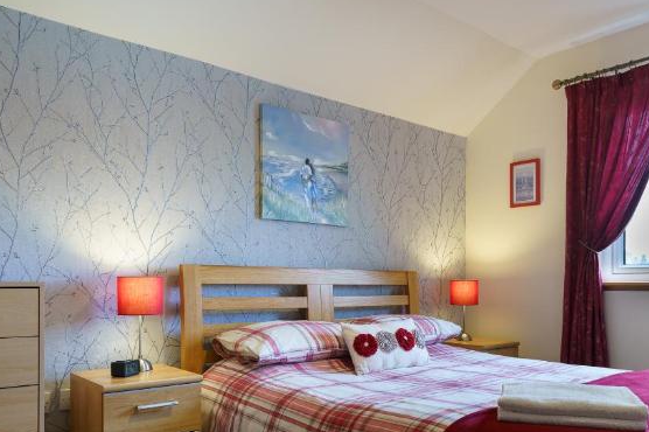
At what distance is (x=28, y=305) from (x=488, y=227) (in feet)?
11.6

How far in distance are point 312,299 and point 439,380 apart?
1.17 meters

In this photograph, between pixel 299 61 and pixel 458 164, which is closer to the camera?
pixel 299 61

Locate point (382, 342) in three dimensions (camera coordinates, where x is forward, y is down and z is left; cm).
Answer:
(305, 67, -31)

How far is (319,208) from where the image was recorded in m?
3.87

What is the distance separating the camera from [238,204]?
3501 mm

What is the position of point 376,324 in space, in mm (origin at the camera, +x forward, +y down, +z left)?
(3279, 616, -296)

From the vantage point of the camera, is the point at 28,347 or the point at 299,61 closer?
the point at 28,347

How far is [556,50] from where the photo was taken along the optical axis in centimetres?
436

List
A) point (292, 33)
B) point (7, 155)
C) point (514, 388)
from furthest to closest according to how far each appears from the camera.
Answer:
point (292, 33) > point (7, 155) > point (514, 388)

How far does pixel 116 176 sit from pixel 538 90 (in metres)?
3.12

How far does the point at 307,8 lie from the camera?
11.1 ft

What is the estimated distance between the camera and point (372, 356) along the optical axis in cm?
297

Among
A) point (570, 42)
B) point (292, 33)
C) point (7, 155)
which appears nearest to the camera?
point (7, 155)

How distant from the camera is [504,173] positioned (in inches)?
183

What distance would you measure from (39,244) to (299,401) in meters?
1.46

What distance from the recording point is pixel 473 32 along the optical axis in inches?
159

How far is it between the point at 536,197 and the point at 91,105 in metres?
3.12

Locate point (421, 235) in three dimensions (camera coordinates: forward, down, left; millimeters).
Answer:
(4548, 158, -761)

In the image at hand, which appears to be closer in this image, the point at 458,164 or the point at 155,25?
the point at 155,25

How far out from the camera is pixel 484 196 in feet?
15.7

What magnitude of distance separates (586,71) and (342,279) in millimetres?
2267

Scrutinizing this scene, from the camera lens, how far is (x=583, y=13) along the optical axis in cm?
383
